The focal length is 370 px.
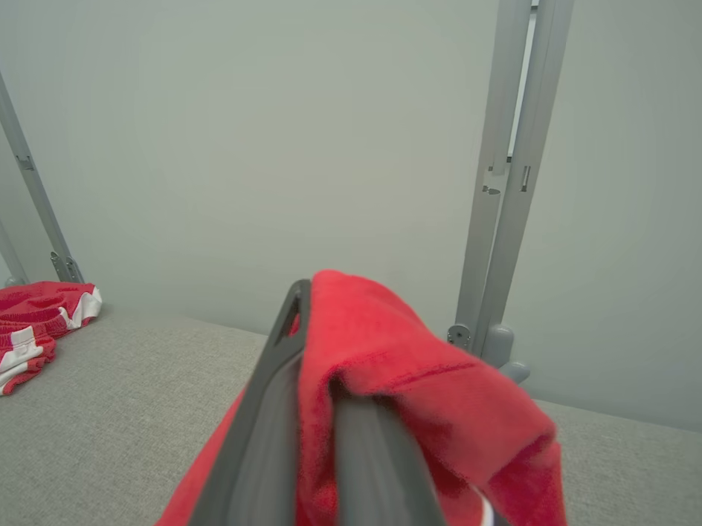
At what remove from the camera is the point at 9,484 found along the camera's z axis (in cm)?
24.0

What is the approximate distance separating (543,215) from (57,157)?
0.968m

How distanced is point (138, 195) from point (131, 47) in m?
0.281

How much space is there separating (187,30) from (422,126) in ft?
1.292

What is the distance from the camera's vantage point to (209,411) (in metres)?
0.311

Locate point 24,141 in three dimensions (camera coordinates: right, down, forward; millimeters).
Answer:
(-767, -289, 759)

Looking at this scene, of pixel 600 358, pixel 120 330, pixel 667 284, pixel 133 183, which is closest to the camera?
pixel 120 330

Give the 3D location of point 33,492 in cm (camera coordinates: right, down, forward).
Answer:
(-23.5, 17.2, 23.7)

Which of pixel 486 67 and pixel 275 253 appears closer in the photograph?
pixel 486 67

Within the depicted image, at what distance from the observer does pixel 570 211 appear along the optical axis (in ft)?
1.703

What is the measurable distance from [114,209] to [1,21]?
1.418 feet

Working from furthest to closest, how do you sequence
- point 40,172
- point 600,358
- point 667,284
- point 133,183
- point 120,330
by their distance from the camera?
1. point 40,172
2. point 133,183
3. point 600,358
4. point 667,284
5. point 120,330

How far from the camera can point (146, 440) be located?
0.281m

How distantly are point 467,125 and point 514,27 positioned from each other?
0.378ft

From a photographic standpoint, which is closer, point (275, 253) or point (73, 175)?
point (275, 253)

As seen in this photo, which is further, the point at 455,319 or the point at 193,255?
the point at 193,255

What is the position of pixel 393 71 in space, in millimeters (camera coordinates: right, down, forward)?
(55, -252, 490)

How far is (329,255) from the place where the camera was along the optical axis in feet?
2.129

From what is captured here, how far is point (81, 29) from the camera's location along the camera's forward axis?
58.4 cm

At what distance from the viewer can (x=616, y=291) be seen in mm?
547

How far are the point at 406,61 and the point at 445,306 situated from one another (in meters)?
0.372

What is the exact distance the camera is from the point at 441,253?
0.587 m

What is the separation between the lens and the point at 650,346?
22.31 inches
